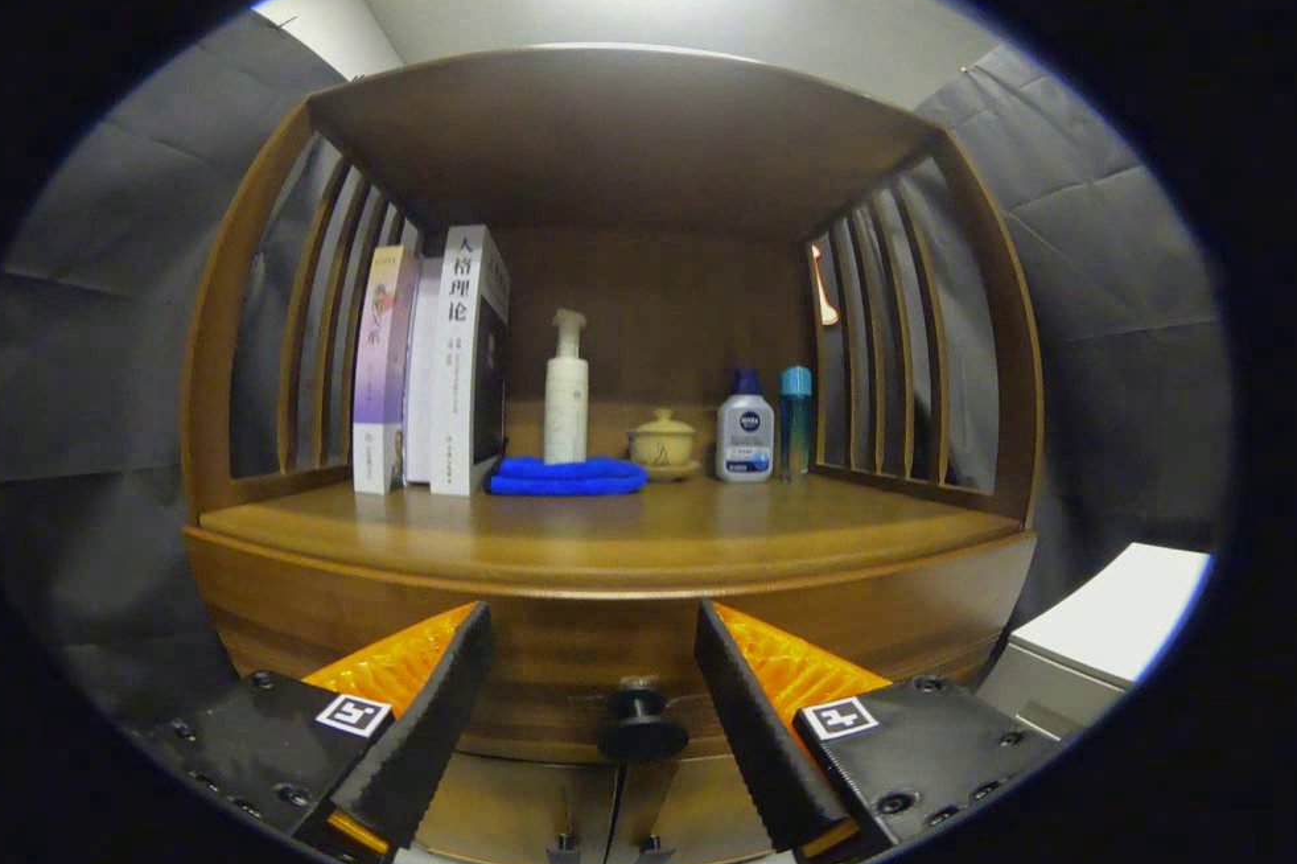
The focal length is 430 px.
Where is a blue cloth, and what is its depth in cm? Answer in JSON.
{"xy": [600, 476], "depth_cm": 36.3}
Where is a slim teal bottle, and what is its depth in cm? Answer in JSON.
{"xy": [793, 379], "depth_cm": 43.7}
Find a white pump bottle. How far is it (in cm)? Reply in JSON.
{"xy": [564, 373], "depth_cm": 41.6}
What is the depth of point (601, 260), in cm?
51.5
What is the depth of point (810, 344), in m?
0.52
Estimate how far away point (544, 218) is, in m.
0.49
